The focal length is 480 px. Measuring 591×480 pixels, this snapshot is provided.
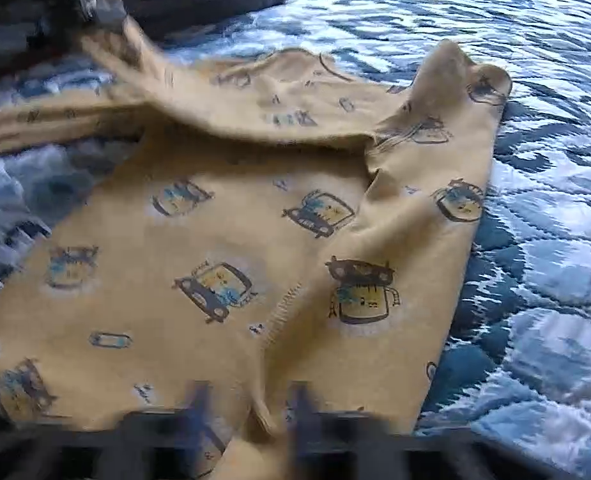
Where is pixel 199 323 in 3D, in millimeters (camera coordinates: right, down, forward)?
(-40, 34, 192)

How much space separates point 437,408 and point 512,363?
0.04 meters

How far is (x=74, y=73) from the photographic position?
0.44m

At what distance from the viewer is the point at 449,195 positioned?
23.0cm

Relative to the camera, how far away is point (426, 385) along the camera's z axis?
6.30 inches

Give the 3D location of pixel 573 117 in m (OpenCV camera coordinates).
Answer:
(0.215, -0.097, 0.313)

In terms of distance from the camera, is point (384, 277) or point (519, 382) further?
point (384, 277)

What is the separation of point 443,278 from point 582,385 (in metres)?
0.07

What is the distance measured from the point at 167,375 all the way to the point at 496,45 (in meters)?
0.44

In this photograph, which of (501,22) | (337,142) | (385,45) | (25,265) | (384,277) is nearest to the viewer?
(384,277)

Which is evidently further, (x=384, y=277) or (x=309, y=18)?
(x=309, y=18)

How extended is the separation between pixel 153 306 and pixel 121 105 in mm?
209

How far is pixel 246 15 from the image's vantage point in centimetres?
52.9

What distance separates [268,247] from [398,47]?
0.961ft

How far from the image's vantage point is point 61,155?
307mm

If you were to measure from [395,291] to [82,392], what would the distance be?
0.440 feet

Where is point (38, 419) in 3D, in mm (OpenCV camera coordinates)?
(-103, 71, 161)

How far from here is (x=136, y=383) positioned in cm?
17.3

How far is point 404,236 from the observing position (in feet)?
0.69

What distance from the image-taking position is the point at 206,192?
25.2 cm

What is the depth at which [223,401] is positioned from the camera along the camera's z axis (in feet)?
0.54

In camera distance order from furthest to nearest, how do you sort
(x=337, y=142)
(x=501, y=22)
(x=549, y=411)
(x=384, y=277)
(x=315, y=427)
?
1. (x=501, y=22)
2. (x=337, y=142)
3. (x=384, y=277)
4. (x=549, y=411)
5. (x=315, y=427)

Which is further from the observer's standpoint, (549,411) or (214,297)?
(214,297)
